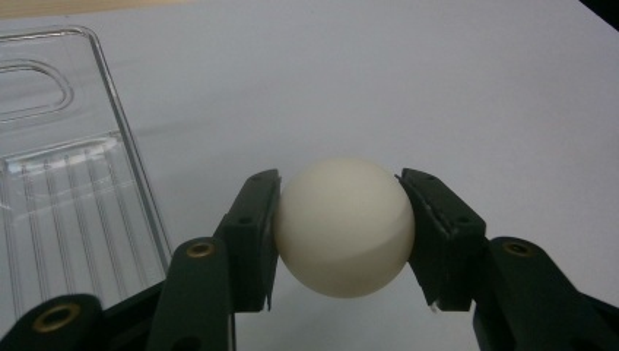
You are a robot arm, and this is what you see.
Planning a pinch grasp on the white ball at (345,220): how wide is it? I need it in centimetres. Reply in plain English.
The span of the white ball at (345,220) from edge to edge is 4 centimetres.
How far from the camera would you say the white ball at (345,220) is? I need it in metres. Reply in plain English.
From the lens, the white ball at (345,220) is about 0.07 metres away.
